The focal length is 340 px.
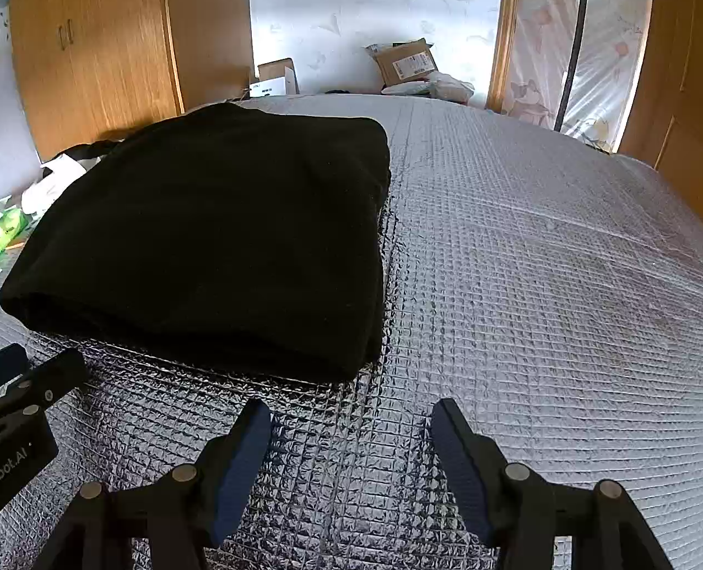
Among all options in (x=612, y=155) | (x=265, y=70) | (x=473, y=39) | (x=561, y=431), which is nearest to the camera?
(x=561, y=431)

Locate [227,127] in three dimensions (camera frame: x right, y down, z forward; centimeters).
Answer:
(-8.5, -11.0, 20.3)

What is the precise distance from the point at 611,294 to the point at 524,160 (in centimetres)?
19.4

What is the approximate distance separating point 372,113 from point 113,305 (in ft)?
1.214

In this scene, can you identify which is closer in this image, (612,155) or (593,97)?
(612,155)

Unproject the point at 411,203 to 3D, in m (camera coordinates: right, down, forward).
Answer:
(0.041, -0.056, 0.224)

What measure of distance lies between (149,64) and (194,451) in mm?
1036

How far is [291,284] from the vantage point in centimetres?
12.7

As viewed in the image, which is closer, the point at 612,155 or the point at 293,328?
the point at 293,328

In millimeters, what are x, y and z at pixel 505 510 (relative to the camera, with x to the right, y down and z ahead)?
(36, 51, 58)

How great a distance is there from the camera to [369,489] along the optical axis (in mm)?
98

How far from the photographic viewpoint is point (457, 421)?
94mm

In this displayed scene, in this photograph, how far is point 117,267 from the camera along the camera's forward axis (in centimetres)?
13.0

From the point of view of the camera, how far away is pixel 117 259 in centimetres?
13.2

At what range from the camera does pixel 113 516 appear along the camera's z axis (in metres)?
0.050

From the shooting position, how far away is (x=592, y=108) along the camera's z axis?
1.232m

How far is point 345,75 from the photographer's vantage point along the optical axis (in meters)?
1.165

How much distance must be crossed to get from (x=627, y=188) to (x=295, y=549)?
47.5cm

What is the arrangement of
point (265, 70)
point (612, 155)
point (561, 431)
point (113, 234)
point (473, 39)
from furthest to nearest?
point (265, 70) → point (473, 39) → point (612, 155) → point (113, 234) → point (561, 431)

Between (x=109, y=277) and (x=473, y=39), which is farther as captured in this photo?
(x=473, y=39)

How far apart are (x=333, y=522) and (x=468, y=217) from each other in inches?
7.73

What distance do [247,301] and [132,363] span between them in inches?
2.86

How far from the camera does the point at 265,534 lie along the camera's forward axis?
3.37 inches
